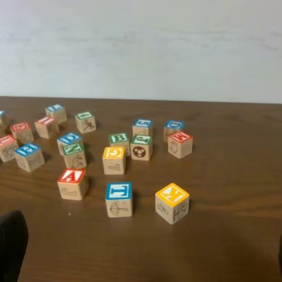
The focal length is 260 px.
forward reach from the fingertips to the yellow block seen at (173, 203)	16 centimeters.
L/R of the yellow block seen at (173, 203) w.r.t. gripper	Right.
